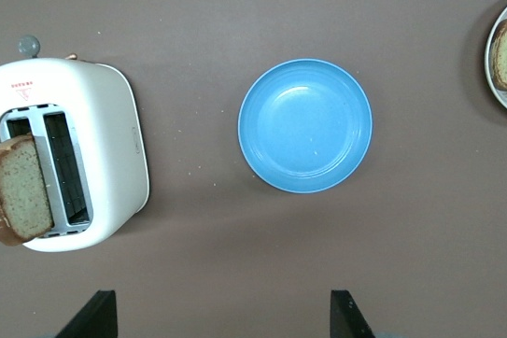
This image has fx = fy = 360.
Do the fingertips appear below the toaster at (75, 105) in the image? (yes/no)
Yes

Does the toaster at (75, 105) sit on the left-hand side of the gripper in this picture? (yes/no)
Yes

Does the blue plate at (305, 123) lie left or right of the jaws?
right

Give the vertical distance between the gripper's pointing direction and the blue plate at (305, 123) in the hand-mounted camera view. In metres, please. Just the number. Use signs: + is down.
-0.084

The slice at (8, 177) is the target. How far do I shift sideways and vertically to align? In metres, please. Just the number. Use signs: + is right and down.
[-0.224, -0.029]

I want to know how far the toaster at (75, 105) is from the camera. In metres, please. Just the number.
0.393

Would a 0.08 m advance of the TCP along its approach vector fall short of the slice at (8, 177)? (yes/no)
Yes

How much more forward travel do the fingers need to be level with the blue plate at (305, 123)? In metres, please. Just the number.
0.396

